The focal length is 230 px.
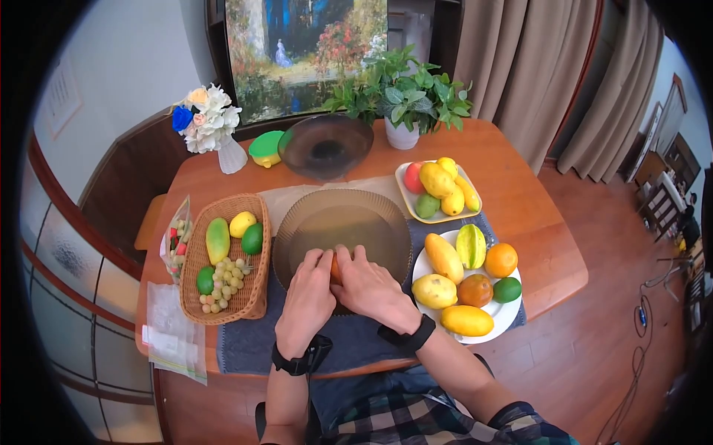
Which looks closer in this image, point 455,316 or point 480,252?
point 455,316

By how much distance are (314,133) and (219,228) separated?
0.361 metres

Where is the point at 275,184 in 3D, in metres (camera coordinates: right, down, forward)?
(-0.278, -0.102, 0.616)

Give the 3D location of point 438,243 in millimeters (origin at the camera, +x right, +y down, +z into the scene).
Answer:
(126, 45, 420)

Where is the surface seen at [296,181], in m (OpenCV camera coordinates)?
(-0.210, -0.107, 0.612)

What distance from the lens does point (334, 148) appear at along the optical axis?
57.6cm

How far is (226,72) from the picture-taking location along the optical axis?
60.1 cm

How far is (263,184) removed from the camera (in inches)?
24.40

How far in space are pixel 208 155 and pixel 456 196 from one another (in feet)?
2.710

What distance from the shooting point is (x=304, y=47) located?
0.604m

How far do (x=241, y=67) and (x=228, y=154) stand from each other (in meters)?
0.354

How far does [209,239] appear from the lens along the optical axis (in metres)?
0.418

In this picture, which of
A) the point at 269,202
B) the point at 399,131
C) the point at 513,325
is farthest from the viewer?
the point at 399,131

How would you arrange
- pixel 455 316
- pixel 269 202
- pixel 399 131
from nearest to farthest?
pixel 455 316, pixel 269 202, pixel 399 131

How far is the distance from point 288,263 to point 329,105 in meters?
0.442

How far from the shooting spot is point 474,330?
329 millimetres

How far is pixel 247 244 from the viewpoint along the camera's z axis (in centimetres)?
43.3

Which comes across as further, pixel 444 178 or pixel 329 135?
pixel 329 135

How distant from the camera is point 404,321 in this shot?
11.33 inches

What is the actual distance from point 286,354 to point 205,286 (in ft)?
0.867

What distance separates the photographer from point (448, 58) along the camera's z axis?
740 mm

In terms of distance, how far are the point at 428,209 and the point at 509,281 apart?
0.784 feet
